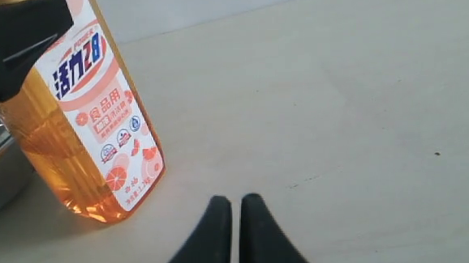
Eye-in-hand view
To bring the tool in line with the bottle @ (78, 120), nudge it left.
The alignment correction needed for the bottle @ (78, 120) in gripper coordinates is 0.117 m left and 0.037 m down.
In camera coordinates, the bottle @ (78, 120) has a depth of 0.299 m.
